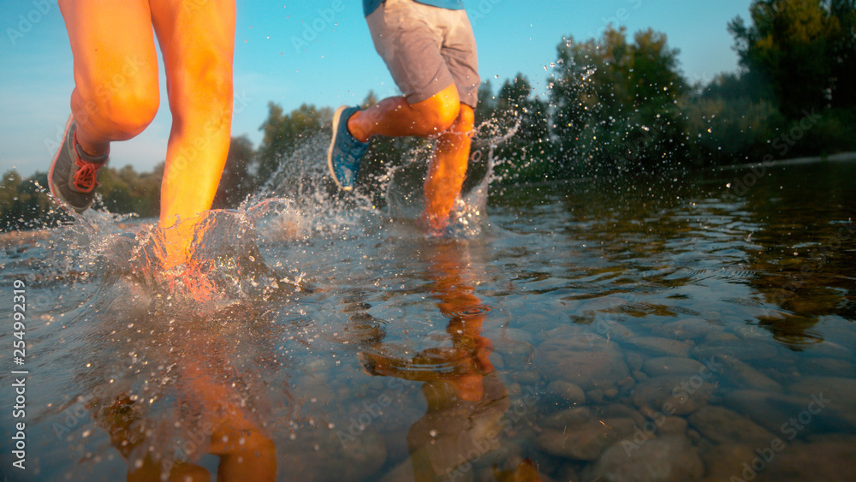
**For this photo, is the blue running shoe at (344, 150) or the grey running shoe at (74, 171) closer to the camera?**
The grey running shoe

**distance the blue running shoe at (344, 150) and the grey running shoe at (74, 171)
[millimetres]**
Approximately 796 millimetres

